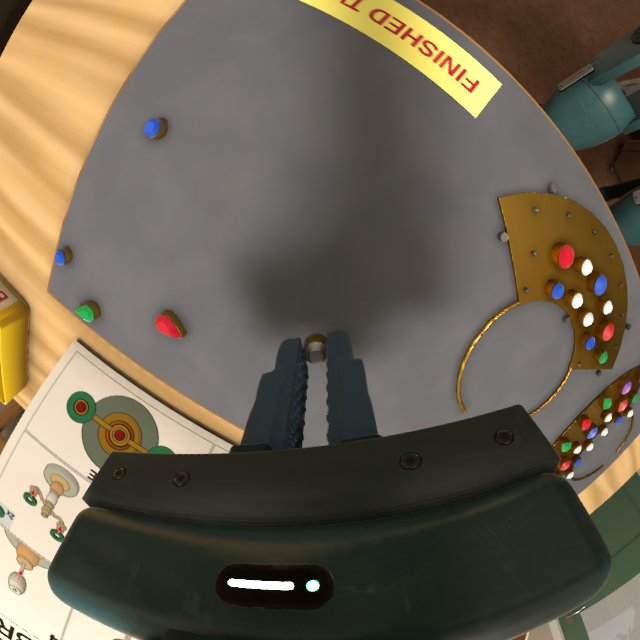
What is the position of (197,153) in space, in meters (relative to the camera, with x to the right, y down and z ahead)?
(-0.072, -0.098, 0.150)

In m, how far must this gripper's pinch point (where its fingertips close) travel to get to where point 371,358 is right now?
0.06

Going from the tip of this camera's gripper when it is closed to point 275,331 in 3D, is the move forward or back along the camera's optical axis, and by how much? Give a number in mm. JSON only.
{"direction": "forward", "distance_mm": 43}

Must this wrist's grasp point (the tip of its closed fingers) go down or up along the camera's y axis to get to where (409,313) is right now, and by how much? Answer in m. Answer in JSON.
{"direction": "up", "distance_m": 0.020}

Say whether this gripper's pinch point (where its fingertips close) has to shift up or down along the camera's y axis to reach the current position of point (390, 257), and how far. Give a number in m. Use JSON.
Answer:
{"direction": "up", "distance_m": 0.053}

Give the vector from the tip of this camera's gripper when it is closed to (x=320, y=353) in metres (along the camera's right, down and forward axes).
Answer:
(0.002, 0.000, -0.009)

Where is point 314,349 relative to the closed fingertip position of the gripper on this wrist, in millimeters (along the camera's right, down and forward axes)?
(-1, -2, -9)

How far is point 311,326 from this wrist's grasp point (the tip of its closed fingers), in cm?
4.3

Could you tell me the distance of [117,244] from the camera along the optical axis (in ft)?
0.56

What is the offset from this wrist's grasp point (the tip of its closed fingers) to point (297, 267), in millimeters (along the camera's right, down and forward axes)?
(-12, -47, 26)

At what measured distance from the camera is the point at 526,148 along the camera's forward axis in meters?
0.14

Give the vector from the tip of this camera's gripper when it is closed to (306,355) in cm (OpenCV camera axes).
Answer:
(-0.5, 0.1, -0.6)

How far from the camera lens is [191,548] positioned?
0.04m

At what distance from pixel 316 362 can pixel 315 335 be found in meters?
0.01

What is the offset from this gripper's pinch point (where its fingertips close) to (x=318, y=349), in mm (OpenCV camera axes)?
(1, -2, -9)

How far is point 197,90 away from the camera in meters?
0.13

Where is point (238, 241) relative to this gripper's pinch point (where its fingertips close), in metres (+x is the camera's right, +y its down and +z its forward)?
(-0.047, -0.062, 0.020)

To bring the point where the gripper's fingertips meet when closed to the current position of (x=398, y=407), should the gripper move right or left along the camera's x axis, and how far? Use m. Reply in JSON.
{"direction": "right", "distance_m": 0.060}
